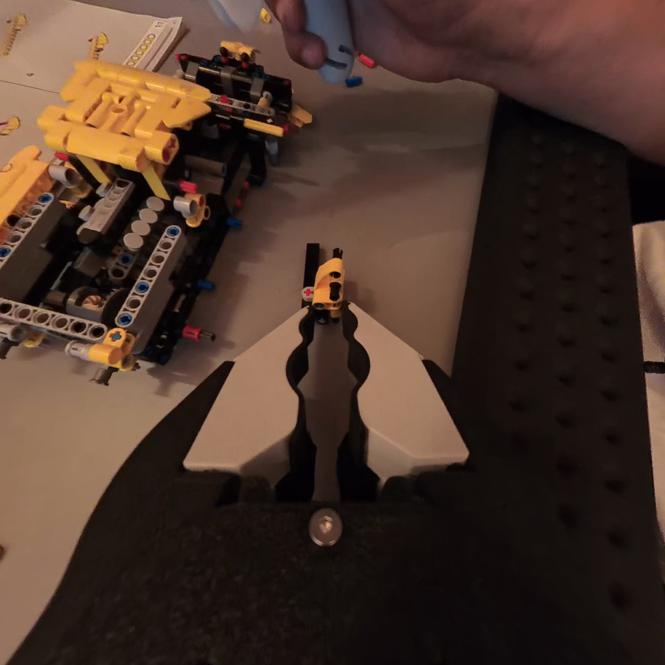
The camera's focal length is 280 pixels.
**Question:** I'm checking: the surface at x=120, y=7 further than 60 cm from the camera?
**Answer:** no

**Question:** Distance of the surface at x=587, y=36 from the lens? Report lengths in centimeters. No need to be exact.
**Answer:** 16

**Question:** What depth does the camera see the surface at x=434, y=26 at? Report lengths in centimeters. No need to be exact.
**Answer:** 16

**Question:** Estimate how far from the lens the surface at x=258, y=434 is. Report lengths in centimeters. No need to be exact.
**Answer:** 7

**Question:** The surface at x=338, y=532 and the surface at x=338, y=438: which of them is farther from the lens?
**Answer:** surface at x=338, y=438

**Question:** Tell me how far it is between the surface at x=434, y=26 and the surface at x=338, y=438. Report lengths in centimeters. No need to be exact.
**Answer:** 23

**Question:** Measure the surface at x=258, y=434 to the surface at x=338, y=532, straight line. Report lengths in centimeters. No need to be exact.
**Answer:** 3

